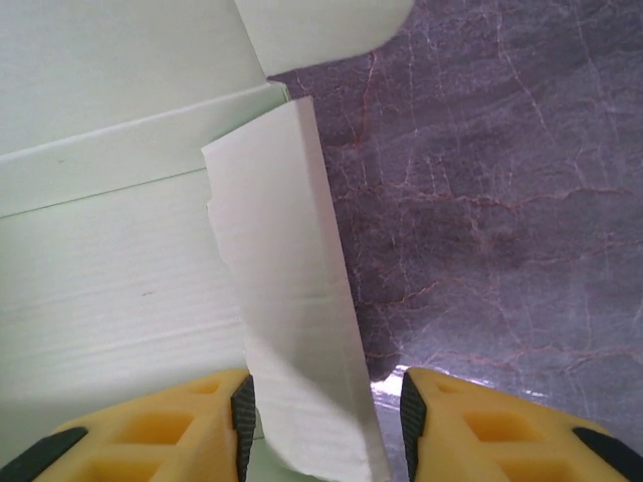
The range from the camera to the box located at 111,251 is 152 millimetres.
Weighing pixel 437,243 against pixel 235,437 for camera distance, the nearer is pixel 235,437.
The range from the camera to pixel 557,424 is 64 millimetres.
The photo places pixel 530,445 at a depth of 59 millimetres.
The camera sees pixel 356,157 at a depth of 135 millimetres.
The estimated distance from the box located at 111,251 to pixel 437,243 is 123 millimetres.
